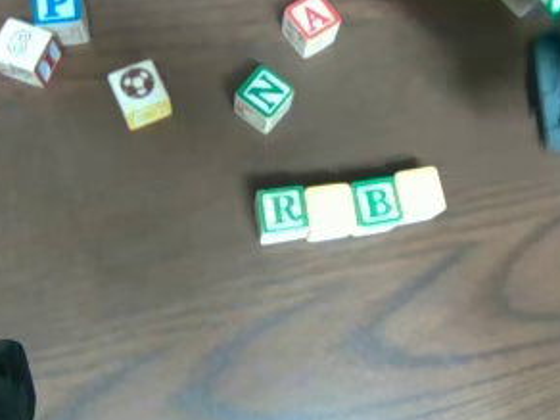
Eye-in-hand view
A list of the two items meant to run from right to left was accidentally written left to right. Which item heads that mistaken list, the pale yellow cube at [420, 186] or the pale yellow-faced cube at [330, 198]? the pale yellow-faced cube
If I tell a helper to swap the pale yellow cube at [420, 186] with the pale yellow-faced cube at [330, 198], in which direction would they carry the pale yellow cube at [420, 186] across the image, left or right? left
